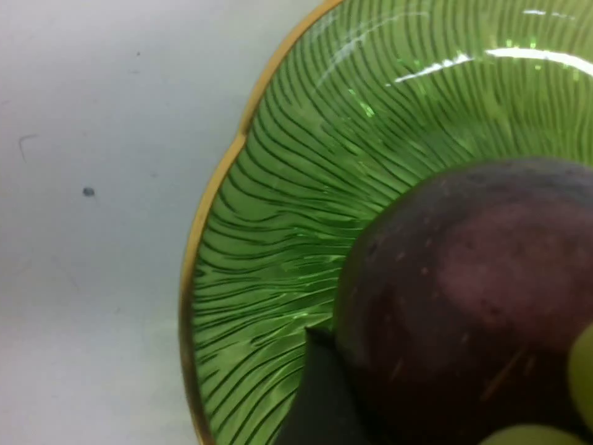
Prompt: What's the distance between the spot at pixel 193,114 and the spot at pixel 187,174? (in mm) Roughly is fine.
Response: 23 millimeters

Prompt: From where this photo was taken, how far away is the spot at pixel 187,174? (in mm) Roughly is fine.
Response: 192 millimeters

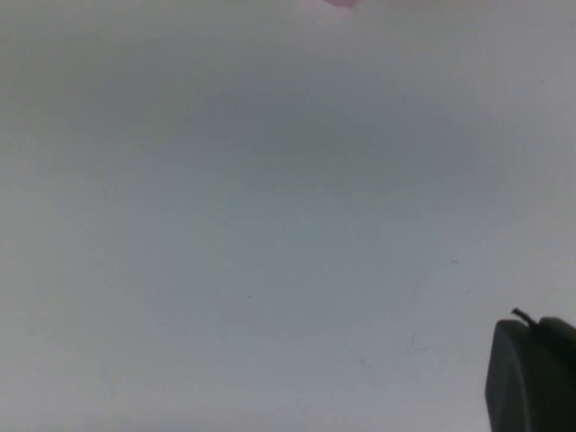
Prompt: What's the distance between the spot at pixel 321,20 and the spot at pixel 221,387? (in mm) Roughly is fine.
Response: 212 millimeters

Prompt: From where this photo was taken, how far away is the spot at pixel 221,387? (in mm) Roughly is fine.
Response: 266 millimeters

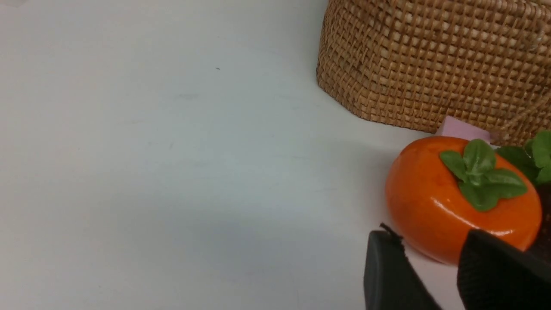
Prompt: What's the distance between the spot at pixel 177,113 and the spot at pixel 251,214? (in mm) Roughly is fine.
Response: 106 millimeters

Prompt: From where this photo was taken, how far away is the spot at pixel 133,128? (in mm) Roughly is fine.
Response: 278 millimeters

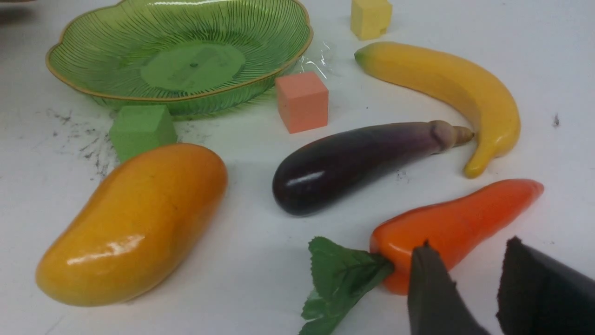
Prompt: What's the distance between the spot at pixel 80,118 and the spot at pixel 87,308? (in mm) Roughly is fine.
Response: 203 millimeters

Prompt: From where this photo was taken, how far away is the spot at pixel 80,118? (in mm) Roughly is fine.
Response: 382 millimeters

